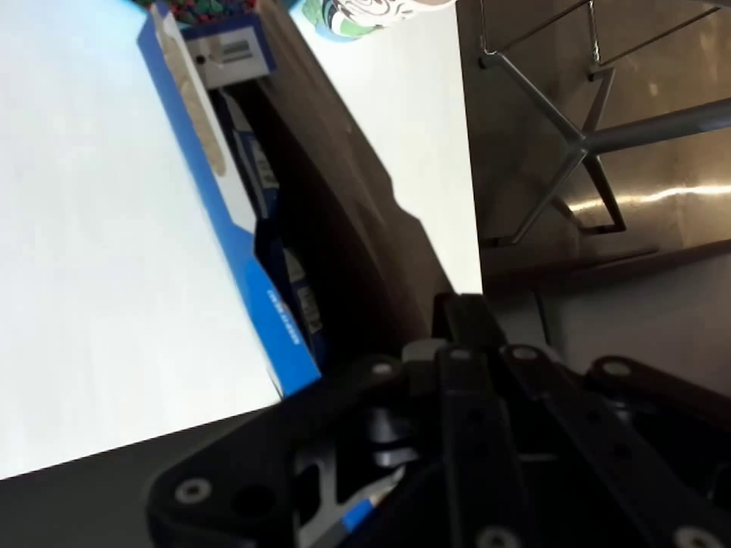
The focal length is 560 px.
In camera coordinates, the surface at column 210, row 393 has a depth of 38.4 centimeters.
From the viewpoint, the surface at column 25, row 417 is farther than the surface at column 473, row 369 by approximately 20.2 centimeters.
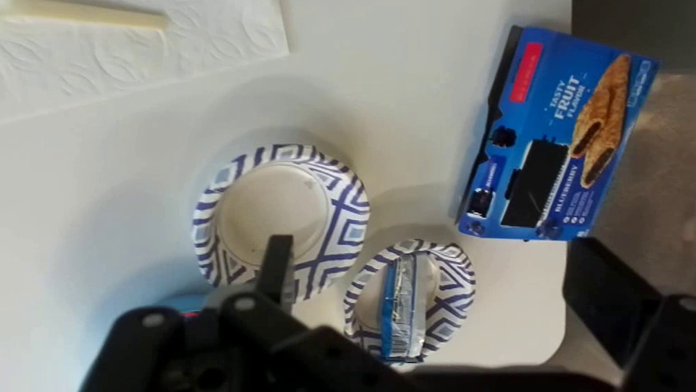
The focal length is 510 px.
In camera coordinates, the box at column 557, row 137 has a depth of 47.6 centimeters.
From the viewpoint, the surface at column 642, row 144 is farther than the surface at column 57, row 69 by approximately 121.7 centimeters.
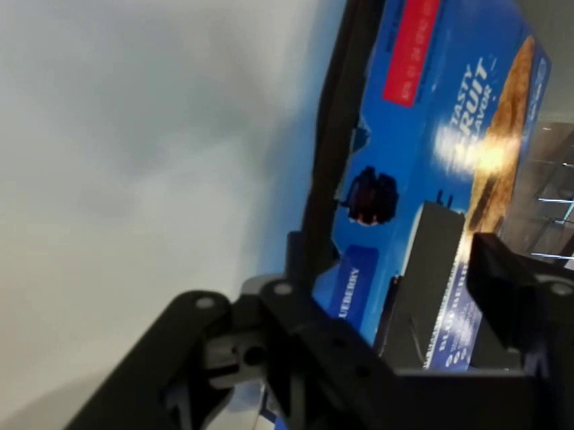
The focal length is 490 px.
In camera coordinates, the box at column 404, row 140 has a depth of 16.6 centimeters.
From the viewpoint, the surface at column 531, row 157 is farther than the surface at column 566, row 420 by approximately 262.8 centimeters.
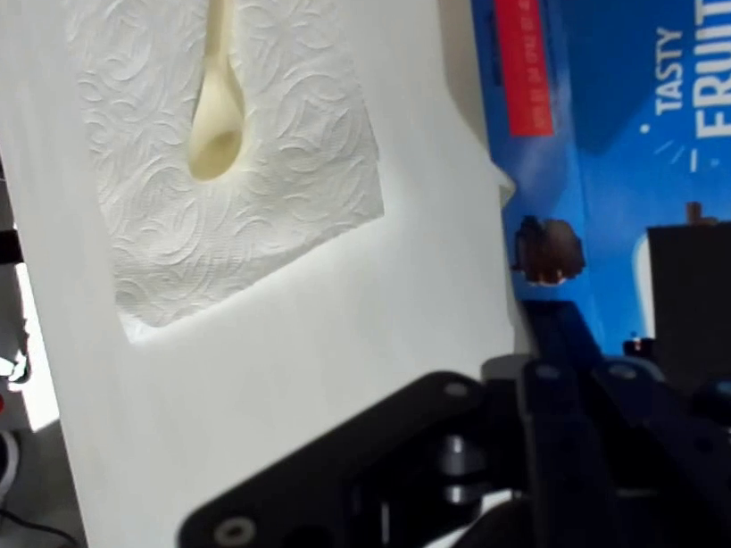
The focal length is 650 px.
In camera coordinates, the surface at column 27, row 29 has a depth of 43.8 centimeters.
